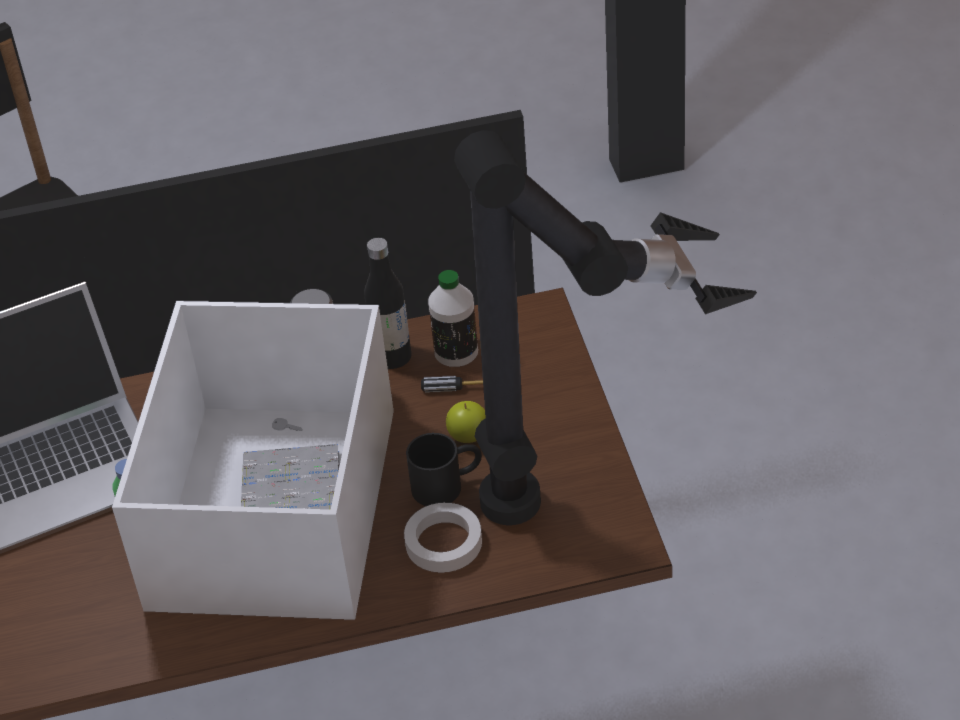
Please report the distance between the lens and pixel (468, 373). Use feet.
9.9 feet.
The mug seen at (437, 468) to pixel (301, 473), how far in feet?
0.7 feet.
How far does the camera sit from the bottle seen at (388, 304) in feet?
9.6 feet.
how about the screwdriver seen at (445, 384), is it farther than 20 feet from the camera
No.
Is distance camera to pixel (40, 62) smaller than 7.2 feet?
No.
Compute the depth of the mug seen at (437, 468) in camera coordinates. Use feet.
9.1 feet.
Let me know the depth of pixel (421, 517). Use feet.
9.1 feet.
